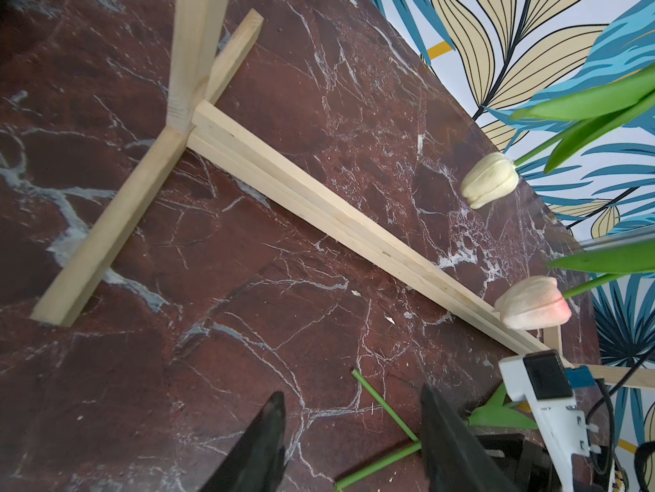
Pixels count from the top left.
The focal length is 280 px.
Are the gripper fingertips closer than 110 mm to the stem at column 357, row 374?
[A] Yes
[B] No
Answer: B
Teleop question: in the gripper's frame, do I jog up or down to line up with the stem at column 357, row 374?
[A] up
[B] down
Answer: B
